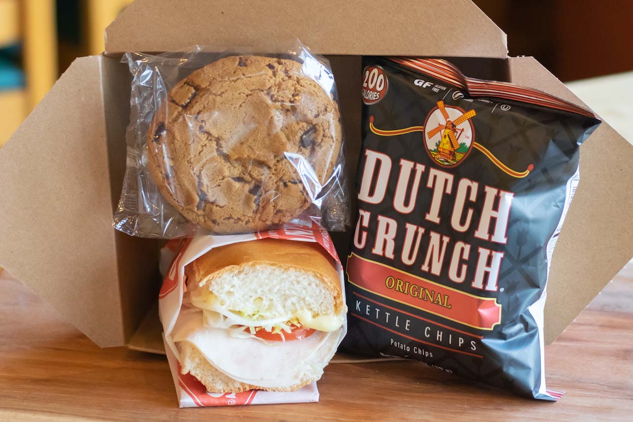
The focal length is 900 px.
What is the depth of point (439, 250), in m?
0.469
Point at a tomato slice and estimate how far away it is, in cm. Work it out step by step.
Position in the image: (286, 335)
Opposite edges: (255, 336), (315, 330)
Span in the image = sqrt((315 - 255)^2 + (336 - 330)^2) = 60 px
True span: about 3.2 cm
Depth = focal length * true span / span in the image = 900 * 3.2 / 60 = 48.0 cm
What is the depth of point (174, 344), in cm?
47.6
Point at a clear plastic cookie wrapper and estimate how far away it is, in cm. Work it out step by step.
Position in the image: (232, 143)
Opposite edges: (127, 155), (341, 132)
Span in the image = sqrt((341 - 127)^2 + (155 - 132)^2) = 215 px
True span: about 11.1 cm
Depth = focal length * true span / span in the image = 900 * 11.1 / 215 = 46.5 cm
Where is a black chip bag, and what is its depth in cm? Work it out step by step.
Position in the image: (460, 219)
Opposite edges: (458, 374), (460, 72)
Span in the image = sqrt((460 - 458)^2 + (374 - 72)^2) = 302 px
True span: about 15.7 cm
Depth = focal length * true span / span in the image = 900 * 15.7 / 302 = 46.8 cm
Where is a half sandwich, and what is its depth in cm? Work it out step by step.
Position in the image: (260, 316)
Opposite edges: (179, 351), (340, 282)
Span in the image = sqrt((340 - 179)^2 + (351 - 282)^2) = 175 px
True span: about 9.1 cm
Depth = focal length * true span / span in the image = 900 * 9.1 / 175 = 46.8 cm
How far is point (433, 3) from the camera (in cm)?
46.6
